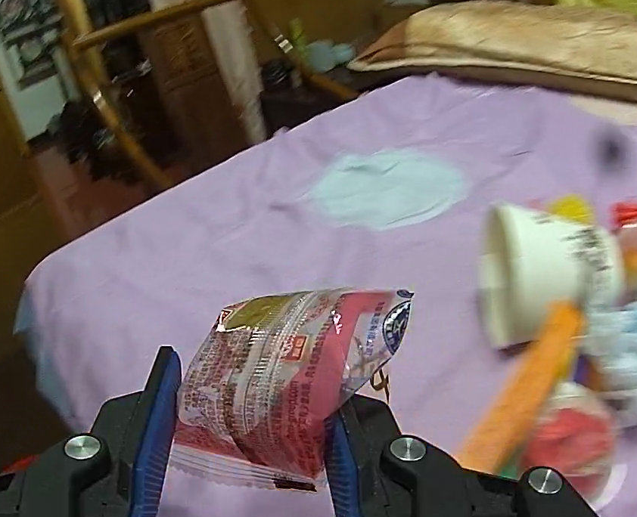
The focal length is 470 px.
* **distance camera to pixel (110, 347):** 31.1 centimetres
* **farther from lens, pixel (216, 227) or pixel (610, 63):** pixel (610, 63)
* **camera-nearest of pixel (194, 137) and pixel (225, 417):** pixel (225, 417)
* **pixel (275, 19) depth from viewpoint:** 202.9 centimetres
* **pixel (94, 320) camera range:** 33.6 centimetres
